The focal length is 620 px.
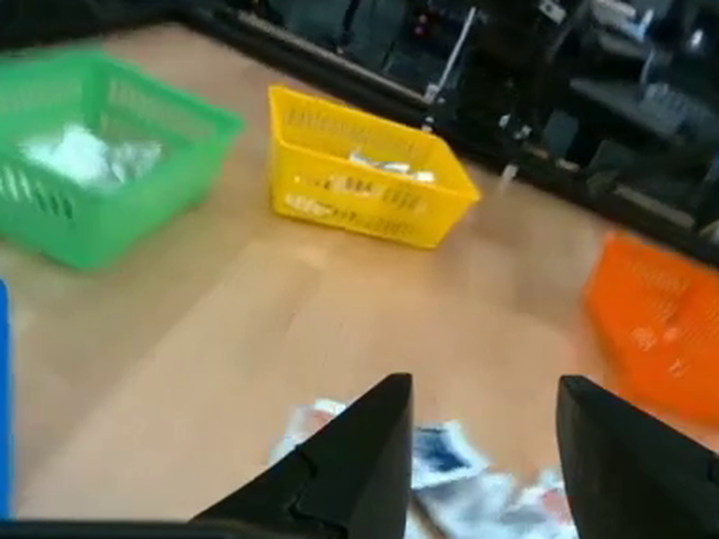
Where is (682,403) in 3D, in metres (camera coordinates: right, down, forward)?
(0.221, 0.092, 0.398)

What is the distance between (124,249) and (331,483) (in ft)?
1.008

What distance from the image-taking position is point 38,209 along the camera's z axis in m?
0.301

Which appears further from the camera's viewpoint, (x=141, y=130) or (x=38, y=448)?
(x=141, y=130)

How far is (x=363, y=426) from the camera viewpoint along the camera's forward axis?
0.082m

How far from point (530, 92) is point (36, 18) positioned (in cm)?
47.3

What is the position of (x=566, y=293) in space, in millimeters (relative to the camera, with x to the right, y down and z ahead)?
(174, 20, 502)

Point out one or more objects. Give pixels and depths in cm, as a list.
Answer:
- packets (444,500): 26.5 cm

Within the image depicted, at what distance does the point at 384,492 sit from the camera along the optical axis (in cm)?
7.9

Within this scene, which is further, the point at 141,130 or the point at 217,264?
the point at 141,130

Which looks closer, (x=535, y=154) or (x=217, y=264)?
(x=217, y=264)

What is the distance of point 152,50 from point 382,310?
40.1 centimetres

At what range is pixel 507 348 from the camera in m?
0.401

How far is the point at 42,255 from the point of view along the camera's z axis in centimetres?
31.9

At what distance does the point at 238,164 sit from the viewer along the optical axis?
483mm

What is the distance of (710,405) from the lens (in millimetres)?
397

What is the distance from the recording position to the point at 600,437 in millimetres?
77

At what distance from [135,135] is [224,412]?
9.13 inches
